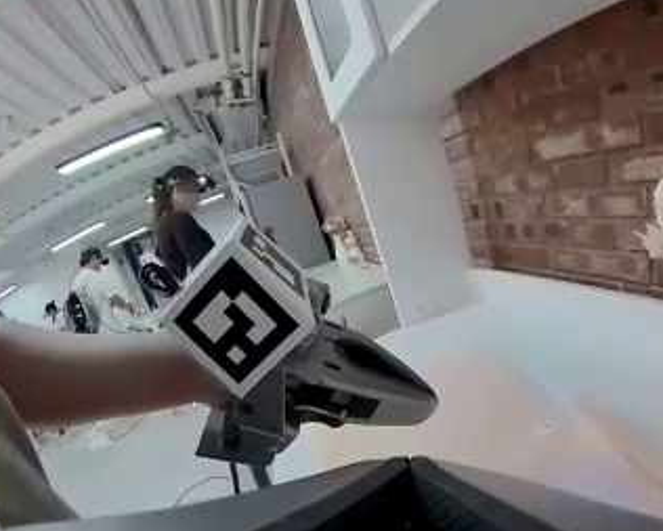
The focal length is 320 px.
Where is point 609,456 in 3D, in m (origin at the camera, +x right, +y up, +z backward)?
(0.277, -0.194, -0.207)

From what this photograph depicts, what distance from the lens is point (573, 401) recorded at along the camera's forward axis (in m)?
0.309

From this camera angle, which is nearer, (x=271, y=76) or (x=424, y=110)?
(x=424, y=110)

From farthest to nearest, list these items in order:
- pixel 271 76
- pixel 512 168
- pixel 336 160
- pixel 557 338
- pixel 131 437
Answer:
1. pixel 271 76
2. pixel 131 437
3. pixel 336 160
4. pixel 512 168
5. pixel 557 338

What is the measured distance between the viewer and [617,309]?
37.0 cm

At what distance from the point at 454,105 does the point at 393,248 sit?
407 millimetres

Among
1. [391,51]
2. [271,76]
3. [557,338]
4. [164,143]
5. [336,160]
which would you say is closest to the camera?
[391,51]

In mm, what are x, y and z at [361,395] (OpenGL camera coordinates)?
(18, -85, -196)

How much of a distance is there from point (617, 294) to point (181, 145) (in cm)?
520.7

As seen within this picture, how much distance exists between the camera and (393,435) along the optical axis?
15.86 inches

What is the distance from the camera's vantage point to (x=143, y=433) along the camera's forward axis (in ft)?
8.279

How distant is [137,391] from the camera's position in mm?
207

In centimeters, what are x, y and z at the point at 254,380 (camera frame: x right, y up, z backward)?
(-4.5, -6.4, -17.5)

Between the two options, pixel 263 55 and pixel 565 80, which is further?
pixel 263 55

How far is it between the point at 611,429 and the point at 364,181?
643 millimetres

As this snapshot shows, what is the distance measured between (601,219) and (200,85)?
142.60 inches

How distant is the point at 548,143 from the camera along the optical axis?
503 millimetres

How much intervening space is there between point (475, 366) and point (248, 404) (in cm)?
43.4

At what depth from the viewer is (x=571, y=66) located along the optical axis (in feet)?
1.308

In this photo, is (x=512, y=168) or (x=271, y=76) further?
(x=271, y=76)

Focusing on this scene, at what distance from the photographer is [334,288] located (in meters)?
1.542

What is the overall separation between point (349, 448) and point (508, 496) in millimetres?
408

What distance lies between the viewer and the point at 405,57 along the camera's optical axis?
0.418 meters
